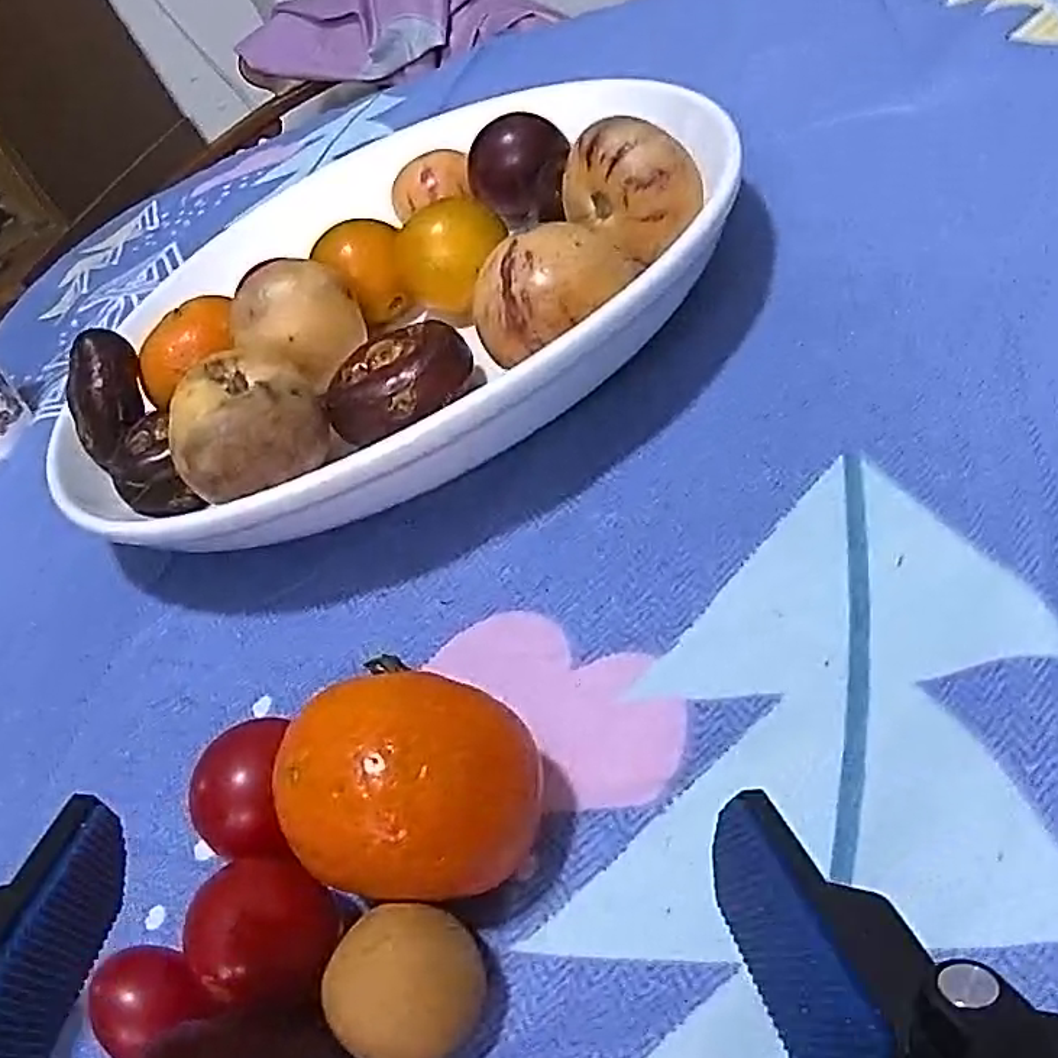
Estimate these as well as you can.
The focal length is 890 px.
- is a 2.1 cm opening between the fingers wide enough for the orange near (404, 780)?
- No.
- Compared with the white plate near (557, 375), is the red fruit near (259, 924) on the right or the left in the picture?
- Left.
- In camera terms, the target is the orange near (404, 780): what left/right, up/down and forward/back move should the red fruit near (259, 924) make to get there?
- Right by 2.5 cm / up by 2.8 cm / back by 0.8 cm.
